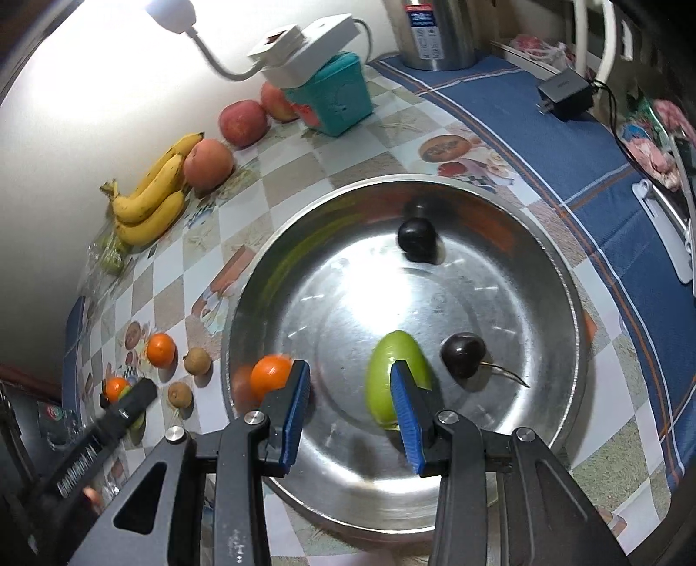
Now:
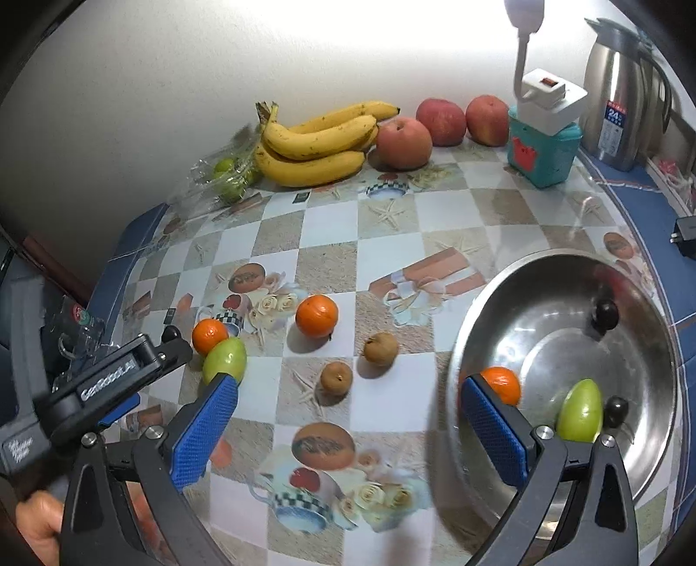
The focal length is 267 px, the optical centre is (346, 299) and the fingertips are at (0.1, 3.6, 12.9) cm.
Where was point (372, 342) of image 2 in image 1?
[186, 359]
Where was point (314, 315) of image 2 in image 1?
[152, 352]
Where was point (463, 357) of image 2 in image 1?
[229, 352]
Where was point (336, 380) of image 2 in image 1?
[174, 398]
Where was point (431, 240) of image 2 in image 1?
[228, 246]
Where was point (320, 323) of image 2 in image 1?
[158, 357]
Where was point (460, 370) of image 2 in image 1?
[228, 365]
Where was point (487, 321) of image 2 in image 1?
[254, 307]
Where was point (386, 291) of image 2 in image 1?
[201, 310]
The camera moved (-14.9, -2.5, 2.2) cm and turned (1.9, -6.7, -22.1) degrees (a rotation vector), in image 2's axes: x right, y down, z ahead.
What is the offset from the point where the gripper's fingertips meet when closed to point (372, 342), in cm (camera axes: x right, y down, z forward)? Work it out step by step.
In image 1: (186, 359)
Lens distortion: too large to triangulate
Estimated depth: about 19.4 cm
Right of the camera = (x - centre x) * depth / focal length = (372 - 346) * 19.4 / 267 = 1.9 cm
Down from the camera = (y - centre y) * depth / focal length = (342 - 299) * 19.4 / 267 = 3.1 cm
From the fingertips = (right, down, depth) - fingertips = (1.9, 3.1, 19.4) - (0.1, 3.6, 12.9) = (1.8, -0.5, 6.5) cm
If I closed now, would that point be between the fingertips? no
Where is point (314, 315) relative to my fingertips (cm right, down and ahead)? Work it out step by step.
In image 1: (152, 352)
Lens distortion: too large to triangulate
Estimated depth: about 21.1 cm
Right of the camera = (x - centre x) * depth / focal length = (314 - 346) * 21.1 / 267 = -2.5 cm
Down from the camera = (y - centre y) * depth / focal length = (315 - 299) * 21.1 / 267 = 1.3 cm
From the fingertips = (right, down, depth) - fingertips = (-2.5, 1.3, 21.1) - (0.1, 3.6, 12.9) = (-2.6, -2.3, 8.2) cm
If I closed now, would that point be between the fingertips? no
